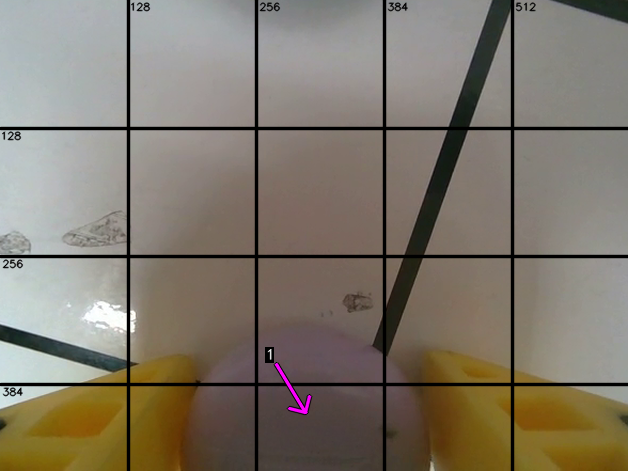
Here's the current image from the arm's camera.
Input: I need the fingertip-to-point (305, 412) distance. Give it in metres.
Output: 0.018 meters
